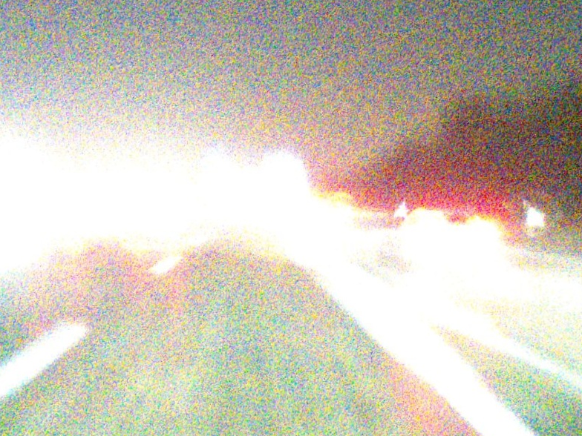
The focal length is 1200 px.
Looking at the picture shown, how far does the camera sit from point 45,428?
7813mm

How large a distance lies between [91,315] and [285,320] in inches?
93.6

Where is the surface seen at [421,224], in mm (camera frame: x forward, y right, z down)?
(24518, 2661, 126)

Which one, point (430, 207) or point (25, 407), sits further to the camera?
point (430, 207)

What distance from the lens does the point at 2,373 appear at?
9.88 meters

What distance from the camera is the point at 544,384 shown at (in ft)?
32.3

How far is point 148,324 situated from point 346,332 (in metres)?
2.43

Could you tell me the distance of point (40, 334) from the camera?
42.7 ft

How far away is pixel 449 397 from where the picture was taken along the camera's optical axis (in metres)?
9.37

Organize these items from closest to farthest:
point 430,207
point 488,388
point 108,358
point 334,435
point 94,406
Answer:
point 334,435 → point 94,406 → point 488,388 → point 108,358 → point 430,207

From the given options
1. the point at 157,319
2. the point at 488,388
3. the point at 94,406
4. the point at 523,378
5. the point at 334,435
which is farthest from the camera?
the point at 157,319

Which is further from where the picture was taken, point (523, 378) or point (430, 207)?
point (430, 207)

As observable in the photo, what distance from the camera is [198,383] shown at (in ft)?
32.1

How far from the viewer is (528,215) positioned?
5571cm

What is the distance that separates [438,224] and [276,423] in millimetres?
16379

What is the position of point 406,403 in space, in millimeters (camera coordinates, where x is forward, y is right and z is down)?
(8771, 843, 1288)

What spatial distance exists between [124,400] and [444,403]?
7.78 ft

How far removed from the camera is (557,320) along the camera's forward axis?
1491cm

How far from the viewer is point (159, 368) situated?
418 inches

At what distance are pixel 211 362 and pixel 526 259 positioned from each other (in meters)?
13.9

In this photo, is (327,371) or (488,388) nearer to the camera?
(488,388)

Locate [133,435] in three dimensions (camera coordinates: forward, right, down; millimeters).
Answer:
(7655, -1000, 1322)

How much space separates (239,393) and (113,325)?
184 inches
